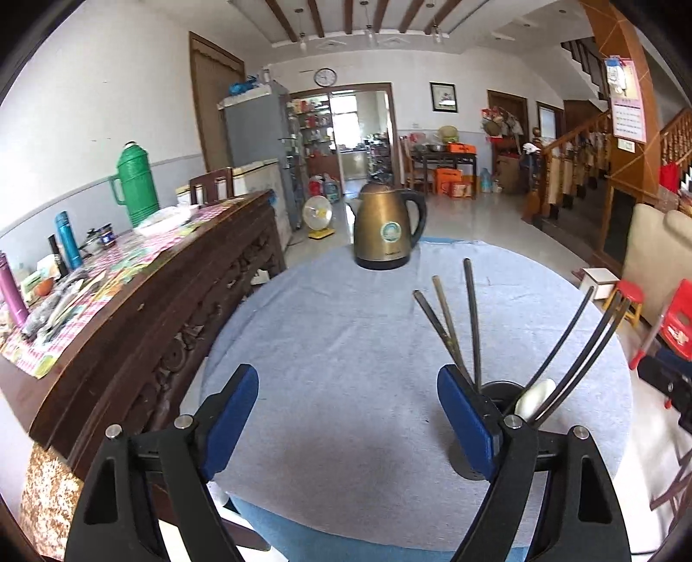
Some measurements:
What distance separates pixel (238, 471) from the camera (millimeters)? 275 mm
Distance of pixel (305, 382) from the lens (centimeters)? 40.6 cm
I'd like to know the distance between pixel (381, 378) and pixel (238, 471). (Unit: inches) 10.0 in
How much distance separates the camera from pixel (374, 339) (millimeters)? 473 mm
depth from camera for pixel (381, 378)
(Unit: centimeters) 39.5 cm
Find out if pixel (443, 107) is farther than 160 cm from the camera Yes
